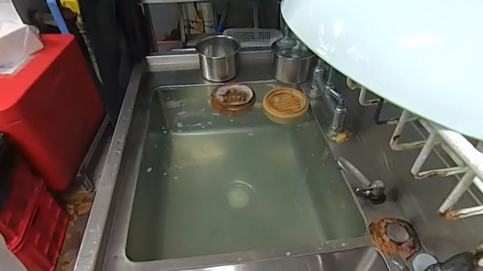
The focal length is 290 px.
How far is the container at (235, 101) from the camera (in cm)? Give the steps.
Endpoints: (210, 99), (255, 99)
True span ~ 15.8 cm
Span in pixels = 255 - 210 = 45 px
Depth = focal length * true span / span in pixels = 290 * 15.8 / 45 = 101.8 cm
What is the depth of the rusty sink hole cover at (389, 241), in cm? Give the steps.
Endpoints: (371, 239), (419, 239)
True span ~ 9.9 cm
Span in pixels = 419 - 371 = 48 px
Depth = focal length * true span / span in pixels = 290 * 9.9 / 48 = 59.8 cm
